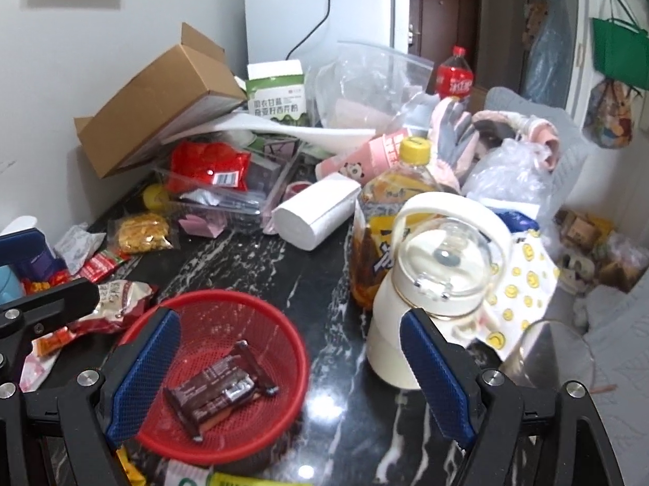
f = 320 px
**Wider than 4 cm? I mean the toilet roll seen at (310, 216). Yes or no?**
yes

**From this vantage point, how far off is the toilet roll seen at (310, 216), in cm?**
That's 43.3 cm.

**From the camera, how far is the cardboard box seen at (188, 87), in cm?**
Approximately 39.3 cm.

